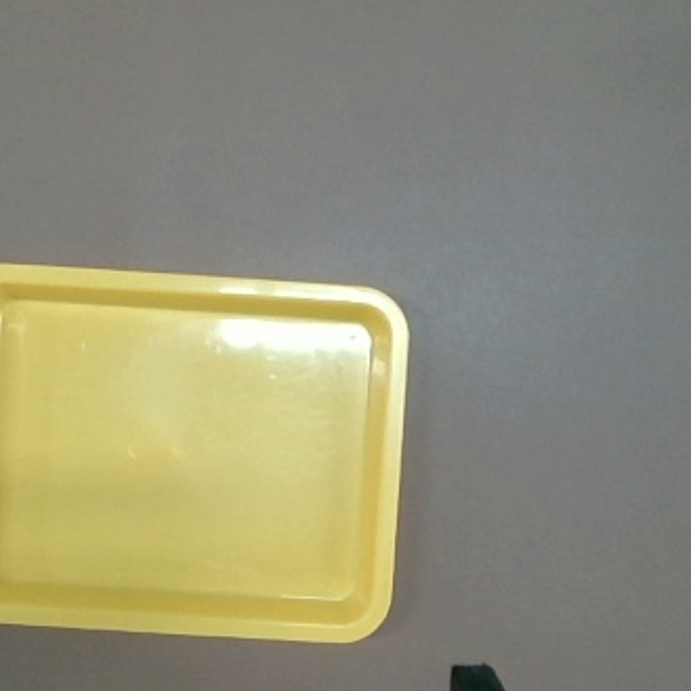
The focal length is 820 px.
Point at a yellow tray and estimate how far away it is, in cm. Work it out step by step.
Position in the image: (173, 444)
Opposite edges: (163, 630), (185, 276)
Apparent size = √((185 − 163)² + (630 − 276)²) = 355 px
True size ≈ 26.0 cm
Depth = focal length × true size / apparent size = 820 × 26.0 / 355 = 60.1 cm
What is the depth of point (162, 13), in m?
0.62
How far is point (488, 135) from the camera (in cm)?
62.0
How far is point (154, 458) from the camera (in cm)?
62.0
